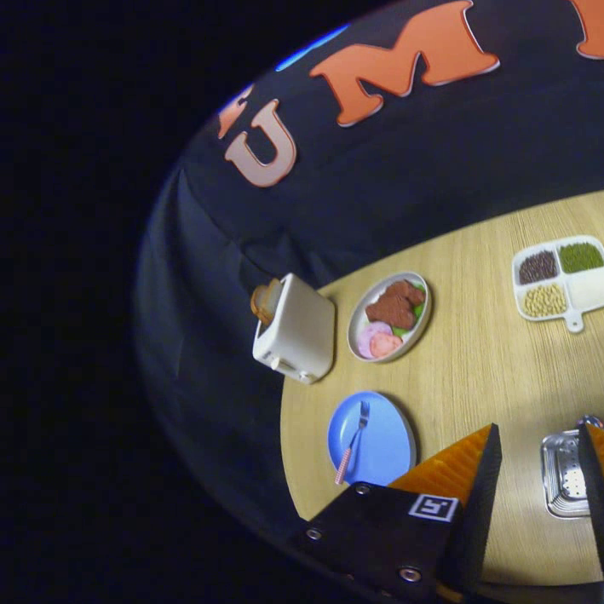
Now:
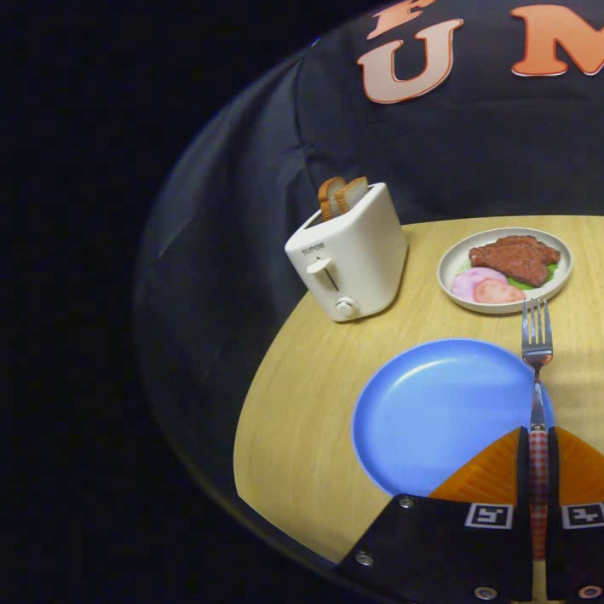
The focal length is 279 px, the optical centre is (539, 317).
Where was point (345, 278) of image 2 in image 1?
[294, 362]
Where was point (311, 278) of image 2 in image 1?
[278, 368]
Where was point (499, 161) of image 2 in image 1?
[375, 202]
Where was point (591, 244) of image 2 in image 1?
[459, 266]
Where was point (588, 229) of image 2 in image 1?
[461, 247]
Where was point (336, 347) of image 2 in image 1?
[313, 402]
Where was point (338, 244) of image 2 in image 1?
[278, 346]
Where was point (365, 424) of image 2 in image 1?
[336, 453]
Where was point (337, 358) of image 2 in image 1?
[316, 411]
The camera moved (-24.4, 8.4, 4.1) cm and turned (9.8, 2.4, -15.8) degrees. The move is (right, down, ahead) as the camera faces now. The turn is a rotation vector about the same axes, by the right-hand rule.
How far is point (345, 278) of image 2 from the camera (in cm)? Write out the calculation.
In image 1: (294, 362)
Lens distortion: too large to triangulate
Depth ≈ 29.5 cm
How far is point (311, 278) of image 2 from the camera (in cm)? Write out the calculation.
In image 1: (278, 368)
Lens distortion: too large to triangulate
Depth ≈ 27.5 cm
